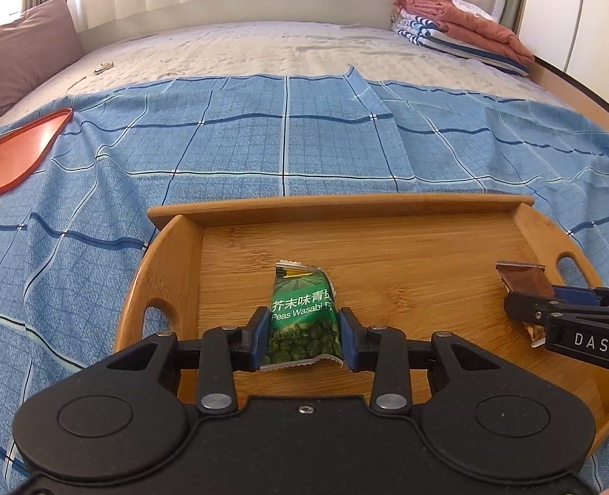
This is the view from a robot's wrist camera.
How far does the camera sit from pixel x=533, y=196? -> 11.2 inches
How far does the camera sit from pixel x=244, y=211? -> 8.2 inches
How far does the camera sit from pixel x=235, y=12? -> 38.3 inches
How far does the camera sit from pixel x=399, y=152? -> 11.7 inches
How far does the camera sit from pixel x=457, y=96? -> 19.3 inches
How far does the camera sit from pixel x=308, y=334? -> 5.5 inches
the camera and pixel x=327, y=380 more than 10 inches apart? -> Nope
